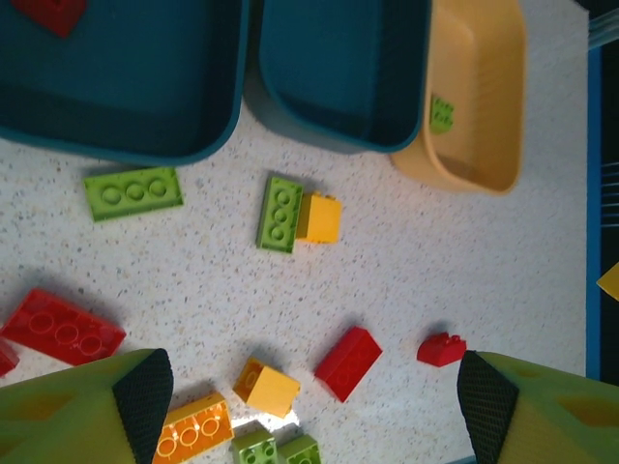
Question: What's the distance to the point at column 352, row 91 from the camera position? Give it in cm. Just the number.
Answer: 38.5

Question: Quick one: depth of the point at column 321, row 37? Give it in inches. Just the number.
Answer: 14.6

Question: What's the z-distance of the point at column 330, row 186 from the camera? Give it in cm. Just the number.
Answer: 37.1

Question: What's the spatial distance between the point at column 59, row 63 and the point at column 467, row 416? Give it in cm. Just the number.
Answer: 31.4

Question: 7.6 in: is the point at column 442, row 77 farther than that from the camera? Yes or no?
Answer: yes

